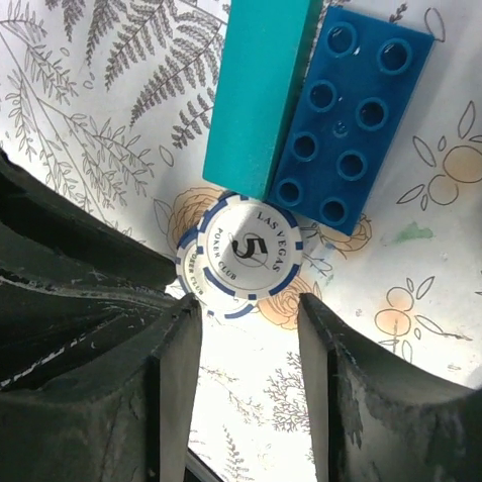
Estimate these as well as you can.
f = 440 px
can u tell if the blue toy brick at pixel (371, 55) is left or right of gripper Right.
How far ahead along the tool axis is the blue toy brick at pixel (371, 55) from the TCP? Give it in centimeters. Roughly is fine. 4cm.
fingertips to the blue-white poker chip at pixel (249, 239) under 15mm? No.
